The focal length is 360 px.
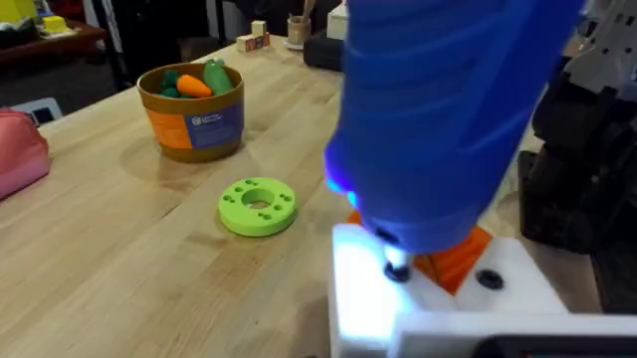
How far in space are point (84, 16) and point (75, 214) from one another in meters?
3.612

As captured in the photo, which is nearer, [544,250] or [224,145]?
[544,250]

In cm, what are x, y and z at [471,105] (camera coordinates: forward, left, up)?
(8.7, -3.7, 1.8)

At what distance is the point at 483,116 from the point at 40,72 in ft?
12.774

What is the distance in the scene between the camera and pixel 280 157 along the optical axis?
528mm

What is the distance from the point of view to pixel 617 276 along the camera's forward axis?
36.0 cm

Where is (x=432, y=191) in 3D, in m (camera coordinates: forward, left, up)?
(0.104, -0.034, -0.003)

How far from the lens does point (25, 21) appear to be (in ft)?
4.065

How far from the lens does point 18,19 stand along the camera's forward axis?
1.266m

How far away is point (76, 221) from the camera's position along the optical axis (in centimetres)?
40.7

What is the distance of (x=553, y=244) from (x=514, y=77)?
39.4 cm

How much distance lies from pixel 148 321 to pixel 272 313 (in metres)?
0.105

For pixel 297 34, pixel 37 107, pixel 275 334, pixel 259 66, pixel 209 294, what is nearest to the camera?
pixel 275 334

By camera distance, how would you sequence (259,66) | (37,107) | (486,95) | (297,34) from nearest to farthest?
(486,95) < (259,66) < (297,34) < (37,107)

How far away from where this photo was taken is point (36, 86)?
110.74 inches

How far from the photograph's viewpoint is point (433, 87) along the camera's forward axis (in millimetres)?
88

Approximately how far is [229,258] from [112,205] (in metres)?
0.171

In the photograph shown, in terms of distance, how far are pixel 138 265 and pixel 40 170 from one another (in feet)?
0.747

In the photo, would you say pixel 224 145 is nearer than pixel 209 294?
No

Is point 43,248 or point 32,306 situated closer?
point 32,306

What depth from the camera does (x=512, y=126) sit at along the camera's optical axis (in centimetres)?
9.5

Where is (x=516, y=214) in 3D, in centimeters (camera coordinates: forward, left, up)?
(45.0, -24.9, -3.9)

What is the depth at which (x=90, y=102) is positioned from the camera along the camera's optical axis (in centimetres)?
260.5
